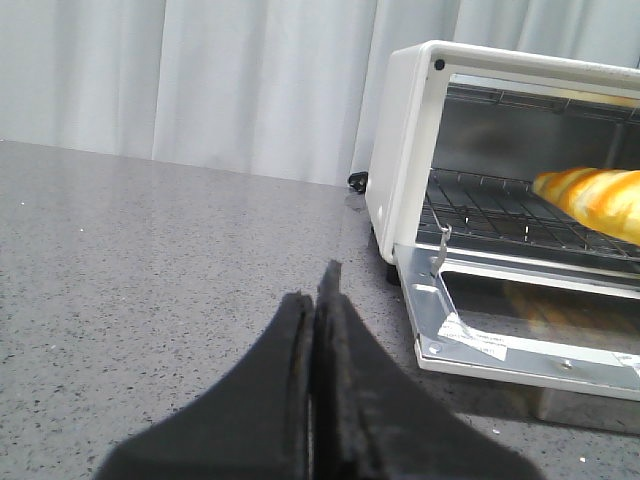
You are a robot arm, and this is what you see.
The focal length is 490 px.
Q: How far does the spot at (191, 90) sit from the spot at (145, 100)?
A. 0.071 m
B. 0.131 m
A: A.
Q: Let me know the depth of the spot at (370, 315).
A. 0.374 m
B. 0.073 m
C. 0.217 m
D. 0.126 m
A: A.
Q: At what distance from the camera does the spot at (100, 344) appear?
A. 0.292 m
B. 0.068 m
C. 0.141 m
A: A.
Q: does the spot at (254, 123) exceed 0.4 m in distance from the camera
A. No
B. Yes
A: B.
